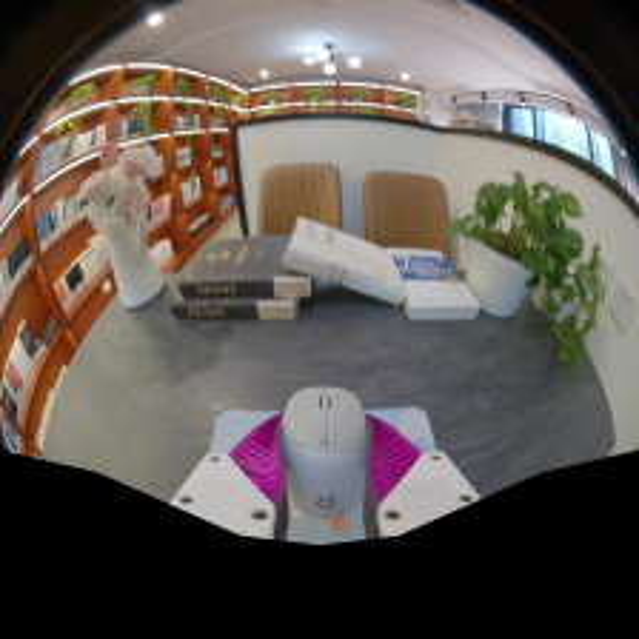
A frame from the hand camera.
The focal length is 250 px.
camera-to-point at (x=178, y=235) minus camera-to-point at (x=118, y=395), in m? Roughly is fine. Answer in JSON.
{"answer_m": 1.83}

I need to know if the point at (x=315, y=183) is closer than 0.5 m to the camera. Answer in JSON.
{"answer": false}

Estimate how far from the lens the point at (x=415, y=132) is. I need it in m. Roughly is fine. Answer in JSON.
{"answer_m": 0.97}

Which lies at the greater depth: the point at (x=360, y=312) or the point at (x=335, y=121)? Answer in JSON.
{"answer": "point at (x=335, y=121)"}

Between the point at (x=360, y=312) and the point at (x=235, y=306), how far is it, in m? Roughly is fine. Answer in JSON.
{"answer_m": 0.21}

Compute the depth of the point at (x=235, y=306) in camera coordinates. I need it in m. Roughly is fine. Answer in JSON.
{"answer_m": 0.40}

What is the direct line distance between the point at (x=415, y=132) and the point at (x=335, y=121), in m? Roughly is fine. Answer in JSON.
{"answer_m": 0.43}

